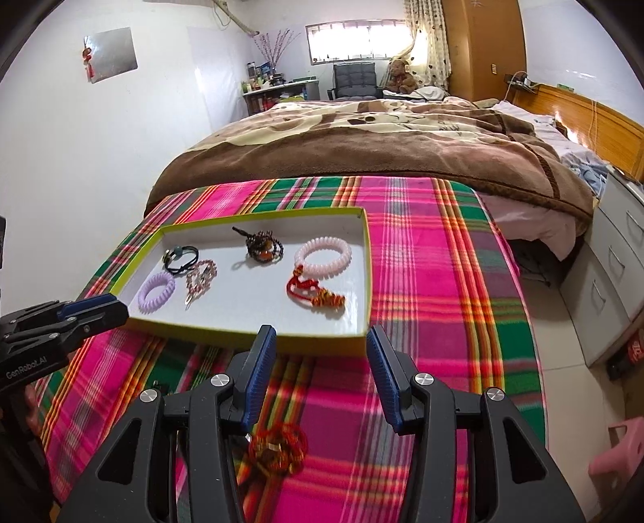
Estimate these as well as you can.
The real-world distance between the spot at (245, 470) and the spot at (156, 128) is approximately 192.5 cm.
Depth-wise, of the spot at (459, 113) and the spot at (287, 398), the nearer is the spot at (287, 398).
Between the spot at (356, 200) and the spot at (508, 392), the greater distance from the camera belongs to the spot at (356, 200).
In the comparison between the spot at (245, 470) and the spot at (156, 128), the closer to the camera is the spot at (245, 470).
The actual distance between the spot at (356, 200) and the spot at (508, 392) is close to 28.1 cm.
The depth of the spot at (258, 80) is 215.6 cm.
The estimated distance from the spot at (459, 113) to the spot at (258, 80) is 223.6 cm.
